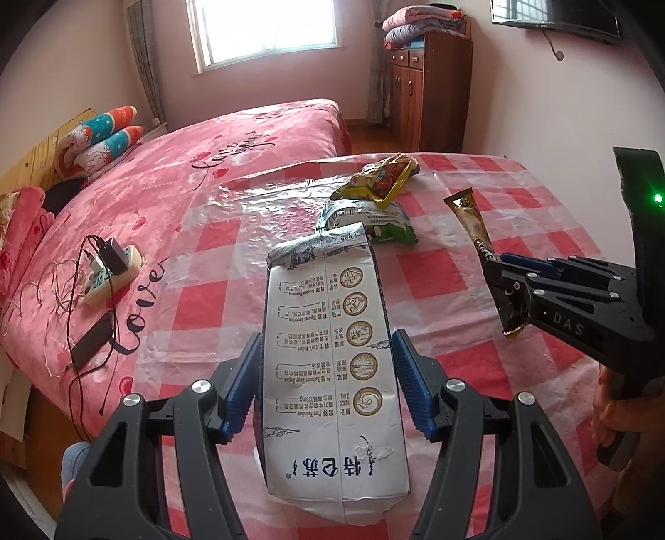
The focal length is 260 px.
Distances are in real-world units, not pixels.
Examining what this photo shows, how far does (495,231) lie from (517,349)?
0.153 m

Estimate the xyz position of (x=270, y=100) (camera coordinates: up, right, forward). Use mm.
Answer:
(1672, -569, 2051)

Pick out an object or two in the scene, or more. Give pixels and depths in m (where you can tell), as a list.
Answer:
- power strip (102, 275)
- pink bed (208, 162): 0.716 m
- bench (437, 270): 0.228 m
- stick pack (474, 229): 0.195 m
- brown wooden cabinet (428, 89): 1.098 m
- flat white milk carton (333, 366): 0.096 m

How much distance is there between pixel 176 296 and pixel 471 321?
0.288m

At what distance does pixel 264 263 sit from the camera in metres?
0.255

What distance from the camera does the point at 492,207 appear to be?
0.948 feet

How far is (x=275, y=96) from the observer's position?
79.49 inches

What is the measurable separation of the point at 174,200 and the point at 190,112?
2317mm

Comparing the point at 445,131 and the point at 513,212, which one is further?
the point at 445,131

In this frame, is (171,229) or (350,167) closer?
(350,167)

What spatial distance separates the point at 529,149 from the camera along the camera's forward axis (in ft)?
2.416

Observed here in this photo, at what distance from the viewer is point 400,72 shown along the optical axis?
142.0 centimetres

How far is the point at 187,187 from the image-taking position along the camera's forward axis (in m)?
0.622

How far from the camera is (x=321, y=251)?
130mm

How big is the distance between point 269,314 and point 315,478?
0.073 m

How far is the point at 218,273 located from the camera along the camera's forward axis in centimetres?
25.3

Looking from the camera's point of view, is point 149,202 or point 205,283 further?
point 149,202

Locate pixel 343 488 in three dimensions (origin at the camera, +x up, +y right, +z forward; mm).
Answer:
(-78, 5, 66)
